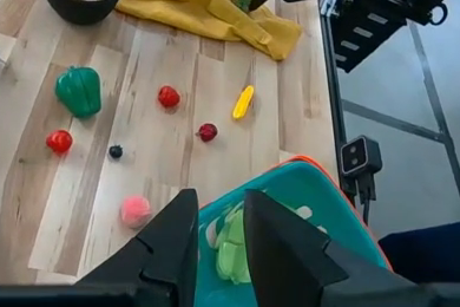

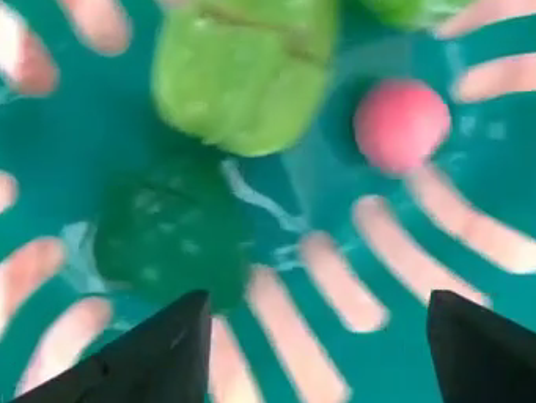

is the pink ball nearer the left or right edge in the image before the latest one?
left
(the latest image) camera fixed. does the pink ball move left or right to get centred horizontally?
left
